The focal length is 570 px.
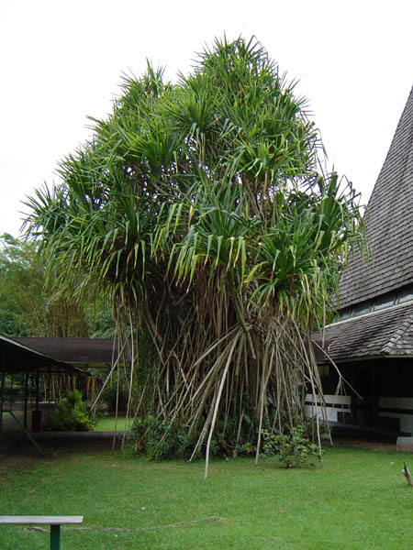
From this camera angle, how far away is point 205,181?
899 centimetres

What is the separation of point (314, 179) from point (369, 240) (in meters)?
5.50

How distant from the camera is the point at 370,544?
451 centimetres

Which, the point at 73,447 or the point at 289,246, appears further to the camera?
the point at 73,447

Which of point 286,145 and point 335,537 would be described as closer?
point 335,537

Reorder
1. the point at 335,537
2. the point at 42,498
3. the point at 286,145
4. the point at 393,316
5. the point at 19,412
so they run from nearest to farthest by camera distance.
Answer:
the point at 335,537 → the point at 42,498 → the point at 286,145 → the point at 393,316 → the point at 19,412

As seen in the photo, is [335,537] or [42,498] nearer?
[335,537]

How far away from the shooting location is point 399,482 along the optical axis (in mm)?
6664

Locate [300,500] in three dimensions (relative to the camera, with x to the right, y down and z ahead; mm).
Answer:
(1006, 2419, 6117)

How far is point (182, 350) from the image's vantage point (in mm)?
10312

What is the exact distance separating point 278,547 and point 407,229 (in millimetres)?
9516

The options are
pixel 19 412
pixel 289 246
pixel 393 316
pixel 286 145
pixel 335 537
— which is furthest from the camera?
pixel 19 412

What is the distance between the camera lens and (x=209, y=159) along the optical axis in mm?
10164

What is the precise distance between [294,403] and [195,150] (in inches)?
192

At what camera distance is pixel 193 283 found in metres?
9.66

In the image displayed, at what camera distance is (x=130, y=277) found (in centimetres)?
945

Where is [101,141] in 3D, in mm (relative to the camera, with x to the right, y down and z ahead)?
(-1917, -2436, 10438)

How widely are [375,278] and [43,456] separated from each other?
828 centimetres

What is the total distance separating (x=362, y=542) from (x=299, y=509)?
48.7 inches

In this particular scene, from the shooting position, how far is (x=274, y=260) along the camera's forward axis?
7.68 m

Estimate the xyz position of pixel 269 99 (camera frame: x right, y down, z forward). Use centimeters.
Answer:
(114, -319, 1038)

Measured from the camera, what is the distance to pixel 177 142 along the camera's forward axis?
9.52 meters

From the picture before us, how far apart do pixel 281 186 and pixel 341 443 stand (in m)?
5.32
